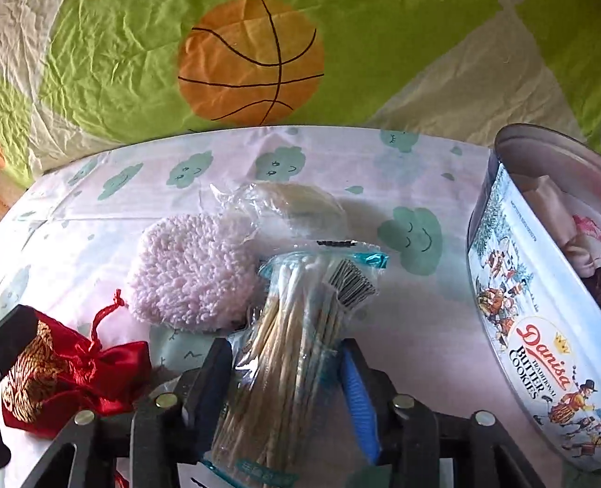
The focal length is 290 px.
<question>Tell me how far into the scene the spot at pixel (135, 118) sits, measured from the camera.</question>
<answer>28.2 cm</answer>
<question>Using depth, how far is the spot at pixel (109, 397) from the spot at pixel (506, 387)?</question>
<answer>18.4 cm</answer>
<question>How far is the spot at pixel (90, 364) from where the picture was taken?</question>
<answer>9.3 cm</answer>
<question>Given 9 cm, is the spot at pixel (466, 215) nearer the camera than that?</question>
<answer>nope</answer>
